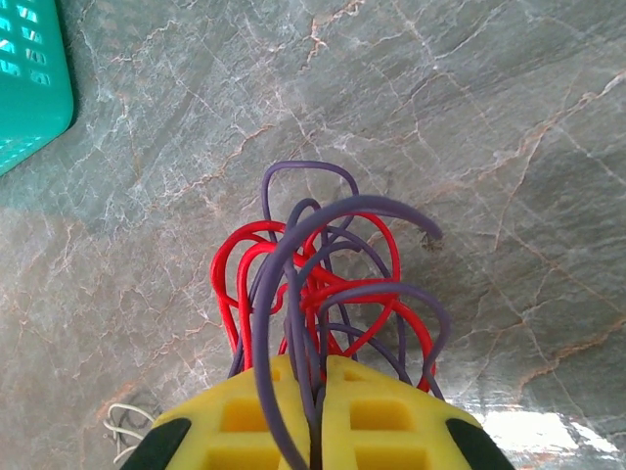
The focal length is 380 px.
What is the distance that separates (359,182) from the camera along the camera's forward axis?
12.1cm

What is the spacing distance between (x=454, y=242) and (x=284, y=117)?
2.79 inches

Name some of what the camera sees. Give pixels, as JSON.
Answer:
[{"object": "cables", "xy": [323, 265]}]

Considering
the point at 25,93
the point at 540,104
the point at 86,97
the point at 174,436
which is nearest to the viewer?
the point at 174,436

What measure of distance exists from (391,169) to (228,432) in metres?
0.082

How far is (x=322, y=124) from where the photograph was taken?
0.413ft

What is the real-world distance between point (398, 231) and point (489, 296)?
31 mm

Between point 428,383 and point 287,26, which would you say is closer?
point 428,383

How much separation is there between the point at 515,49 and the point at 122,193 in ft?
0.581

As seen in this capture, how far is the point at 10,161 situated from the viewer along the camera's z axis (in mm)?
223

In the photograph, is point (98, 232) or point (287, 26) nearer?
point (287, 26)

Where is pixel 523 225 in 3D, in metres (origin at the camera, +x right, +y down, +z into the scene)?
(0.053, -0.002, 0.097)

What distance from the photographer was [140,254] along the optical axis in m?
0.186

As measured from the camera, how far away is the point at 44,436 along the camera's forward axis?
26.7 cm

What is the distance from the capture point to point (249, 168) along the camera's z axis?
0.473ft

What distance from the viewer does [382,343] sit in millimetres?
121

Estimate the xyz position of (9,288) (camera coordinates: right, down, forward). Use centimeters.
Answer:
(-22.5, 4.1, 27.7)

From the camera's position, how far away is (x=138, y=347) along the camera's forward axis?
7.67 inches
